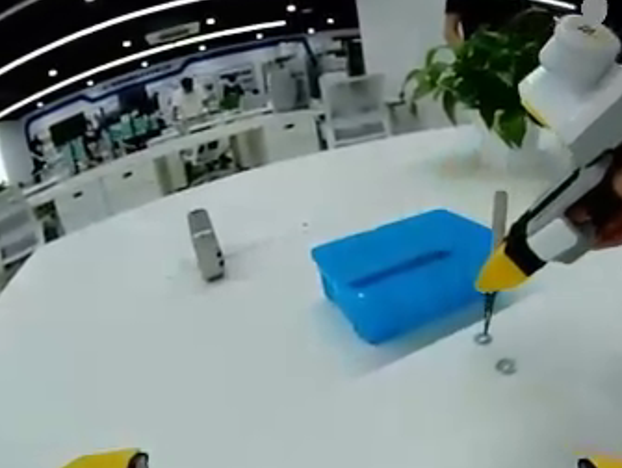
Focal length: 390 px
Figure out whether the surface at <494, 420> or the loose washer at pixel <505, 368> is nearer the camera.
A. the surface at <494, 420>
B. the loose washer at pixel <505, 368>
A
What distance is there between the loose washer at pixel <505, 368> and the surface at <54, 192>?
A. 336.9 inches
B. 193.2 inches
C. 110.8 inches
C
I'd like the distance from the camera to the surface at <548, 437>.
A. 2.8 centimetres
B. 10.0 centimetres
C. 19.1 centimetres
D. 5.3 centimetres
C
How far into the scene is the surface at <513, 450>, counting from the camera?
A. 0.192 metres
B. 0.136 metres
A
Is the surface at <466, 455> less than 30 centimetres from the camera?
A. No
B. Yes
B
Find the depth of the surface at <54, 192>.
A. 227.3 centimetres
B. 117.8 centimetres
A
